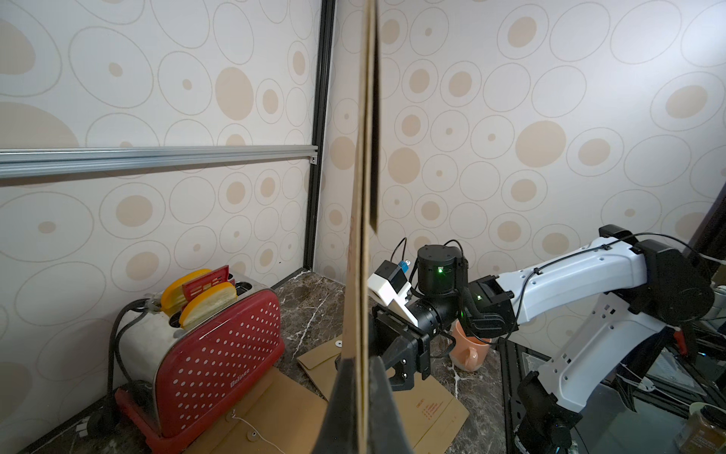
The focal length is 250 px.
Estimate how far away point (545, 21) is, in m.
0.584
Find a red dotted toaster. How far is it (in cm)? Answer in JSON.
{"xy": [202, 364], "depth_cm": 41.8}
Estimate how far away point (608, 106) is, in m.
0.571
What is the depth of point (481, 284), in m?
0.389
